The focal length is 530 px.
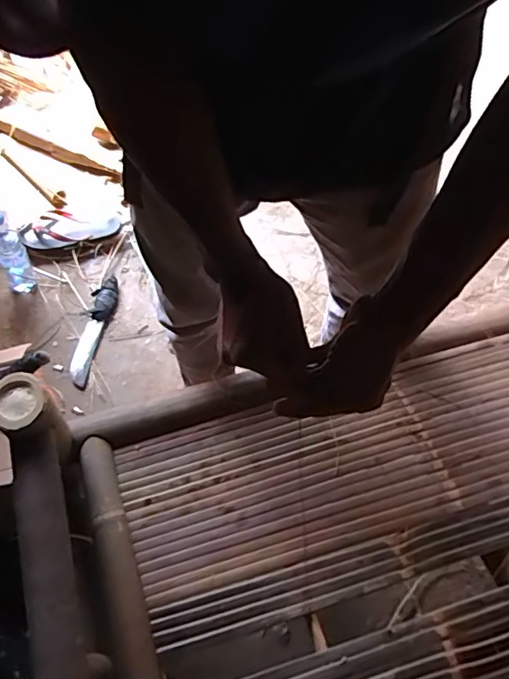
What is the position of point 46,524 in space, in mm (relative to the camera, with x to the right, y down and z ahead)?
(-233, 205, 570)

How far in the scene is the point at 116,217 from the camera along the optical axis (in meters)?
1.40

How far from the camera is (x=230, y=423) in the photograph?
806 mm

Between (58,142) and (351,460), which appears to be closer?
(351,460)

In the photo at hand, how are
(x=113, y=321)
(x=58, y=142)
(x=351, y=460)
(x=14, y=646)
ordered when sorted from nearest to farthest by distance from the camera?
(x=351, y=460) < (x=14, y=646) < (x=113, y=321) < (x=58, y=142)

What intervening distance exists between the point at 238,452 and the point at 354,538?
189 mm

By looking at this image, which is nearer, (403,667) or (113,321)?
(403,667)

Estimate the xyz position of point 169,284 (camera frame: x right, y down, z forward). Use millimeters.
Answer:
(-122, -76, 722)

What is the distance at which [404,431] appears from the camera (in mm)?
813

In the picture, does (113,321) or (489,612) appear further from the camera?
(113,321)

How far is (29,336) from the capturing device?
1187 millimetres

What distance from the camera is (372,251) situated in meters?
0.69

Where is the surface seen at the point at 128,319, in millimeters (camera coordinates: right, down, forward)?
(-310, -48, 1256)

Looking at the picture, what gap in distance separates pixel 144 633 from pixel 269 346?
428mm

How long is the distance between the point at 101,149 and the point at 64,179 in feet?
0.47

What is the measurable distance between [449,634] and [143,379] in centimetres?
74.2

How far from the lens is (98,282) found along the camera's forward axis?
130.5 centimetres

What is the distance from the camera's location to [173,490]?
75.0 centimetres

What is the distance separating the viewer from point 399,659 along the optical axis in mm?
668

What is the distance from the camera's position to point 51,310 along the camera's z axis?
1.24 metres

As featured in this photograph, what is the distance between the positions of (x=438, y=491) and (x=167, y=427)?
385mm

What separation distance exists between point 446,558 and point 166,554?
0.36 meters

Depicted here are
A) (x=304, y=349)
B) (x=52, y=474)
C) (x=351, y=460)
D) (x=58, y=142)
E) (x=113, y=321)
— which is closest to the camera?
(x=304, y=349)
